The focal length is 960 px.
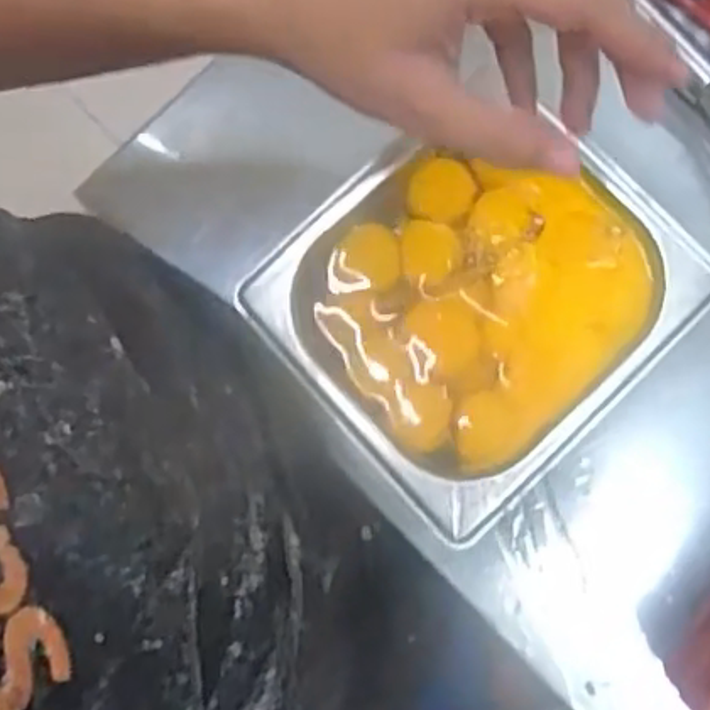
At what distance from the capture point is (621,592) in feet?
1.72

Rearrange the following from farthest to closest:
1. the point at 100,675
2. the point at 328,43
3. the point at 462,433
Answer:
1. the point at 462,433
2. the point at 328,43
3. the point at 100,675

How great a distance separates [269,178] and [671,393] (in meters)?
0.26

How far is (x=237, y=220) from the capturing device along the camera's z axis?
566 mm

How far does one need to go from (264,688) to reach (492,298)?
20.1 cm

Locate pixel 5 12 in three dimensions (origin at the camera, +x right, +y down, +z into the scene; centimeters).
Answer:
(-12.5, -12.6, 35.5)

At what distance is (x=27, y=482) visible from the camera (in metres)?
0.28

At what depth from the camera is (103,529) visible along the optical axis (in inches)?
11.37

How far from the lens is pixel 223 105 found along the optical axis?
56.9 centimetres

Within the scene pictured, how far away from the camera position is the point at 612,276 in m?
0.44

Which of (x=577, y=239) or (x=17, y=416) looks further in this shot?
(x=577, y=239)

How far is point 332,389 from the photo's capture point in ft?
1.51

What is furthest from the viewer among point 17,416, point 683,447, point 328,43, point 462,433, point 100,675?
point 683,447

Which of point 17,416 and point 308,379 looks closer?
point 17,416

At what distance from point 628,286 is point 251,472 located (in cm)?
18.9

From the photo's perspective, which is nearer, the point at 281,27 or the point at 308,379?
the point at 281,27

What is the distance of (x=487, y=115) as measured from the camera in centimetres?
32.2

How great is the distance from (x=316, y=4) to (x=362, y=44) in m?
0.02

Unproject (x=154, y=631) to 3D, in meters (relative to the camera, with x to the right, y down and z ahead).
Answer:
(-0.050, 0.070, 0.275)

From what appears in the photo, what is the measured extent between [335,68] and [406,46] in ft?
0.09

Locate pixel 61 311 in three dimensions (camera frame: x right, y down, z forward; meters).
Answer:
(-0.091, -0.016, 0.321)

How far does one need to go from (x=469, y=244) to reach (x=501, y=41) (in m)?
0.11

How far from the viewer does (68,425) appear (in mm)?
305
